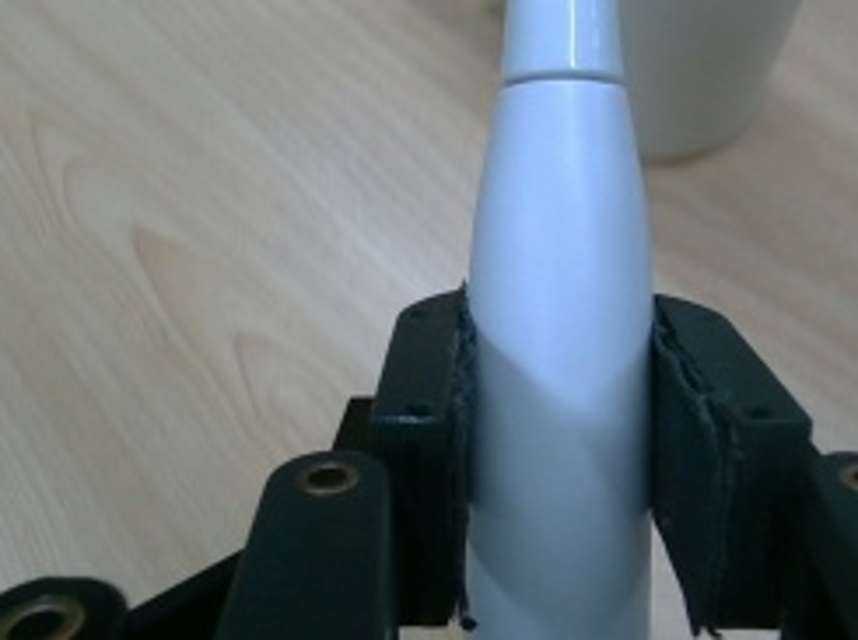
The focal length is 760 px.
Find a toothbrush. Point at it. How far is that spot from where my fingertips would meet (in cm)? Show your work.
Where the fingertips would meet: at (552, 351), depth ≈ 11.2 cm
Toothbrush: at (558, 344), depth ≈ 8.8 cm
Forward = object depth − fingertip depth = 8.8 − 11.2 = -2.4 cm
Right of the fingertips ≈ -0.1 cm
Down from the fingertips ≈ -0.2 cm
Total distance = √(forward² + right² + down²) = √((-2.4)² + (-0.1)² + (-0.2)²) = 2.4 cm
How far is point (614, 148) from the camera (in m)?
0.091
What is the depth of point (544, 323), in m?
0.089
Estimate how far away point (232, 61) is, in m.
0.279
